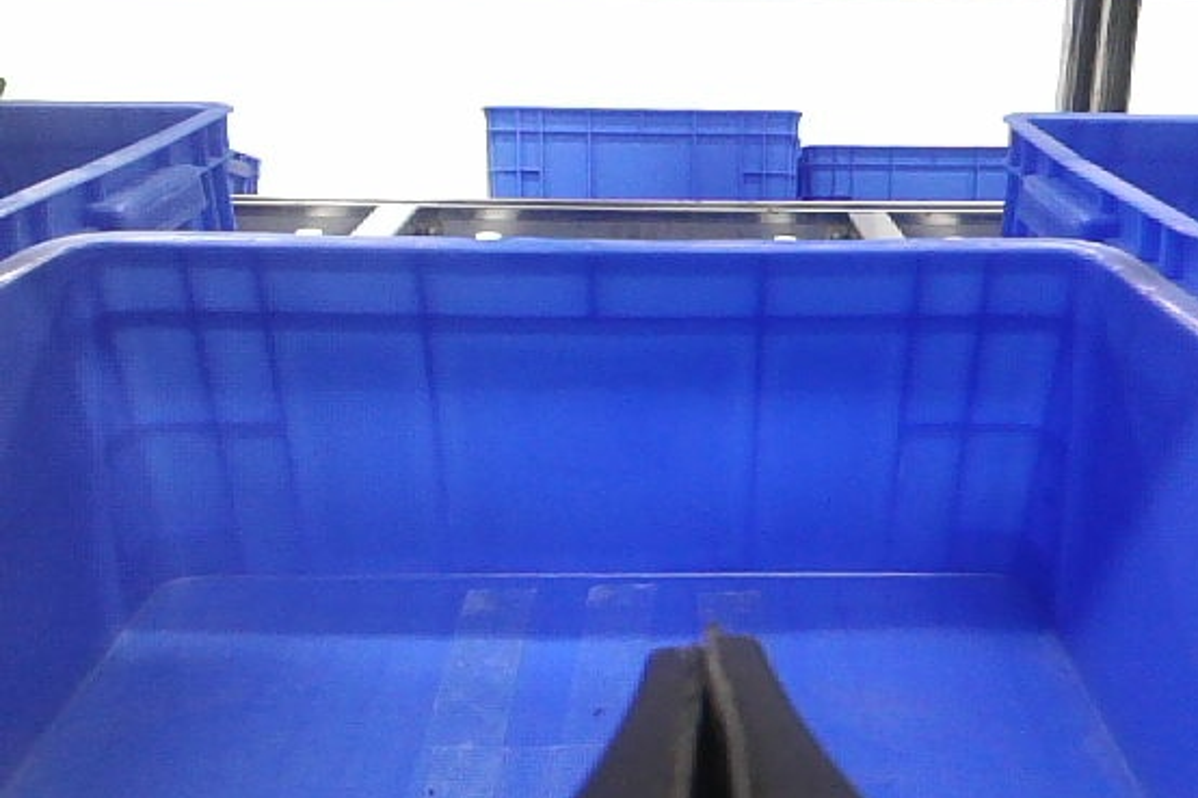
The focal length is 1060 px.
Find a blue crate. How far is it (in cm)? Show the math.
Location: (574, 154)
Edges: (489, 152), (796, 156)
Span in the image = √((796 − 489)² + (156 − 152)²) = 307 px
Physical span ≈ 36.5 cm
Distance = focal length × physical span ÷ span in the image = 1060 × 36.5 ÷ 307 = 126.0 cm
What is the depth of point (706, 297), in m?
0.423
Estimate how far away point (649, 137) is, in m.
1.254
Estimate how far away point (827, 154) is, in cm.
145.8
